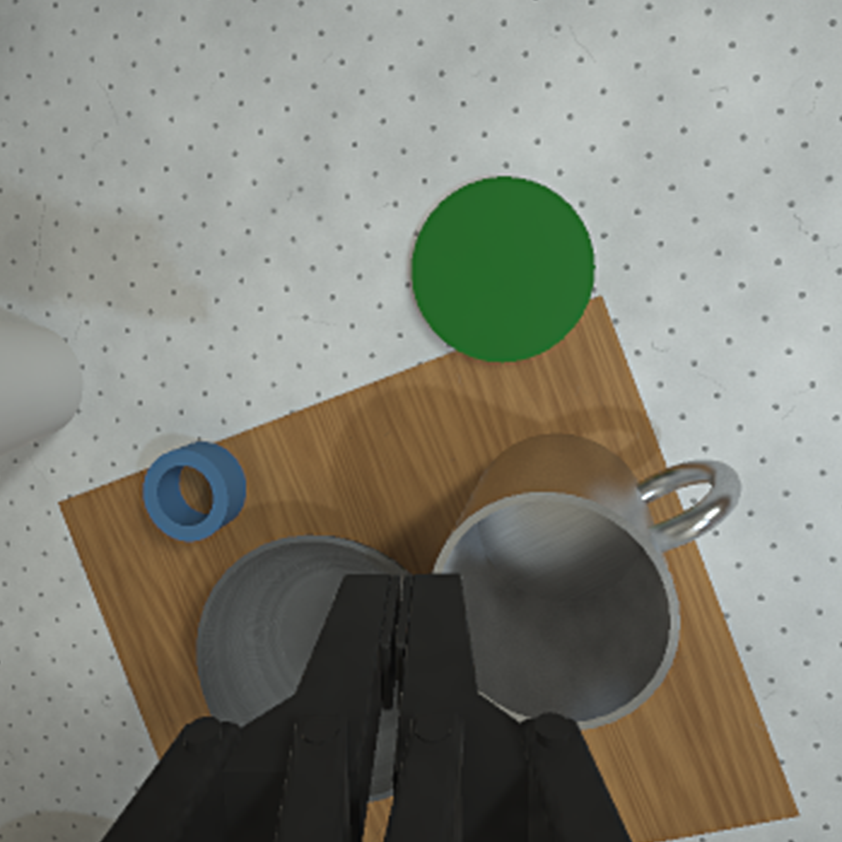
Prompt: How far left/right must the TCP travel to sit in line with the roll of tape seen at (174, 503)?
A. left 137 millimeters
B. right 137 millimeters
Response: A

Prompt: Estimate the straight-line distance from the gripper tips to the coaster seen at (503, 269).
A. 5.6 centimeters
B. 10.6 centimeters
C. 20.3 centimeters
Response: C

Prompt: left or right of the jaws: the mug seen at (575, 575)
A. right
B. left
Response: A

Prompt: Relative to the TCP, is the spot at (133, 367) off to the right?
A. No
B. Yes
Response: A

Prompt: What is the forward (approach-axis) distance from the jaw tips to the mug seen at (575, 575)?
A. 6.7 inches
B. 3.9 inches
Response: A

